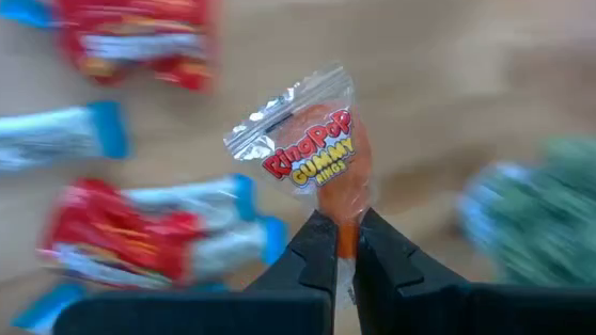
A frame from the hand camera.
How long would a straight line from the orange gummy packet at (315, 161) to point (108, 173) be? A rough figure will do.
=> About 16 cm.
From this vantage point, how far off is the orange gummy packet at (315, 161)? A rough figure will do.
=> About 10 cm.
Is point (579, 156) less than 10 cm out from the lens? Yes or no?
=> No.
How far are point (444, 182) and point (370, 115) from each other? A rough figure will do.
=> About 11 cm.
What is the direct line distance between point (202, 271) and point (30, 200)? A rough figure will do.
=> About 10 cm.
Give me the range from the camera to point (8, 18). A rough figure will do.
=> About 17 cm.
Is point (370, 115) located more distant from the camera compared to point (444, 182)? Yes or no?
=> No.
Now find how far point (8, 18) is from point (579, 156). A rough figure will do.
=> About 35 cm.
